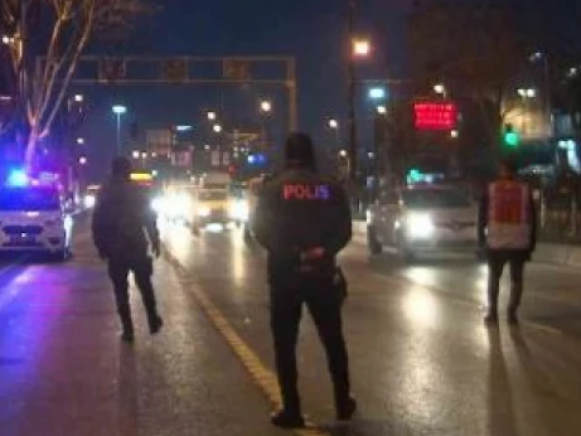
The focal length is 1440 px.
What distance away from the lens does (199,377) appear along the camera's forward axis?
12.7 m

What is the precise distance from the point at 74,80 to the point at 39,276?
39.1 m

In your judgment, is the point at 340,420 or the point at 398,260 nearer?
the point at 340,420

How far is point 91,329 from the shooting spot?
17018mm

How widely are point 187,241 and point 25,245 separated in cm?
1275

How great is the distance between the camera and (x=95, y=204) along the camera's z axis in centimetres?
1571

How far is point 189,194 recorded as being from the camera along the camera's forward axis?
211 feet

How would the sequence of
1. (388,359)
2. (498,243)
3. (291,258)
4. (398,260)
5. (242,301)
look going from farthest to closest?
(398,260), (242,301), (498,243), (388,359), (291,258)

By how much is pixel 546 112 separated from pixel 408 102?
27.5ft

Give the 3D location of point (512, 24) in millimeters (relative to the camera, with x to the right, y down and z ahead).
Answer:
(9295, -8121, 60830)

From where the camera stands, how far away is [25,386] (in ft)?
40.2

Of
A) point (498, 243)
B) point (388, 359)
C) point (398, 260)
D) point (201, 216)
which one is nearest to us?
point (388, 359)

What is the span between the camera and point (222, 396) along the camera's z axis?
1164 centimetres

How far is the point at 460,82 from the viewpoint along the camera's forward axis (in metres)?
64.5

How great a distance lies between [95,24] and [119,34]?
3.17 meters

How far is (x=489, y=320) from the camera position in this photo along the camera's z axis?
56.7ft

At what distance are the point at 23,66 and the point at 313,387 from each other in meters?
40.3

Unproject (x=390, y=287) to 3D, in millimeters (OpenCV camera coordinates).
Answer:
(1636, 1149, 23976)

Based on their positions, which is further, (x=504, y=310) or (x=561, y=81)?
(x=561, y=81)

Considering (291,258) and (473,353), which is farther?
(473,353)

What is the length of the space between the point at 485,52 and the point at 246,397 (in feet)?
172

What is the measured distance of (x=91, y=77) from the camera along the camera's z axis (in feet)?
222

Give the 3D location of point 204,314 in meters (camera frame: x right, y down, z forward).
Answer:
(-1.12, 1.26, 18.92)
